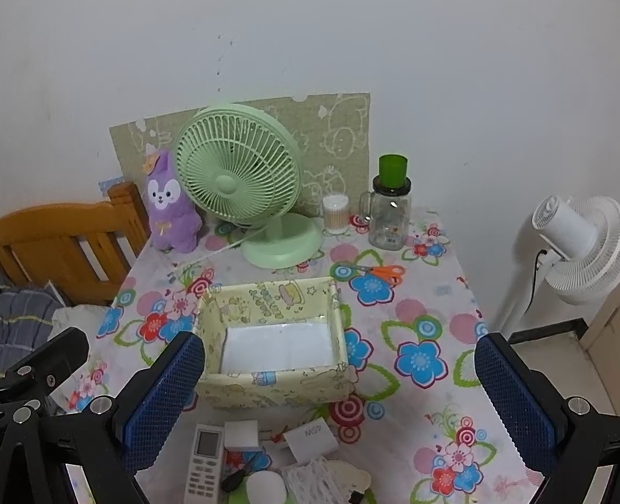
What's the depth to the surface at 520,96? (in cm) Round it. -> Approximately 55 cm.
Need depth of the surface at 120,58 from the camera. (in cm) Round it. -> Approximately 52 cm.
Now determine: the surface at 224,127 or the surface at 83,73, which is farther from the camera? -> The surface at 83,73.
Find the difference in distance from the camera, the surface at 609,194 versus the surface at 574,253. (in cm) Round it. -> Approximately 10 cm.
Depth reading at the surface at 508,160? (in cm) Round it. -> Approximately 66 cm.
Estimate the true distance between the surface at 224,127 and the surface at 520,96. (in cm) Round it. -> Approximately 62 cm.
